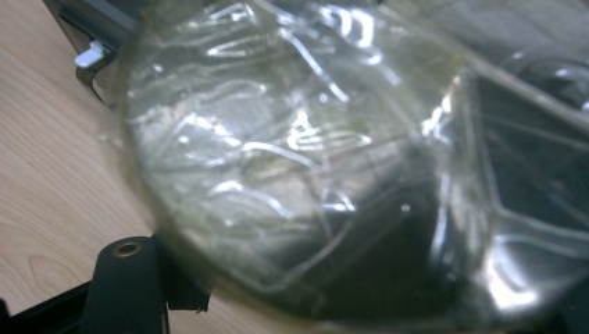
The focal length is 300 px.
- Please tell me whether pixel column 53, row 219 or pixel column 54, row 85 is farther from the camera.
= pixel column 54, row 85
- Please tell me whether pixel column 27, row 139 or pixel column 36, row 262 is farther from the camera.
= pixel column 27, row 139
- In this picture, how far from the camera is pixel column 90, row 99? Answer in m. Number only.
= 0.306
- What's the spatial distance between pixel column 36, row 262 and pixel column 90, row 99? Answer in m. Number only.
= 0.162
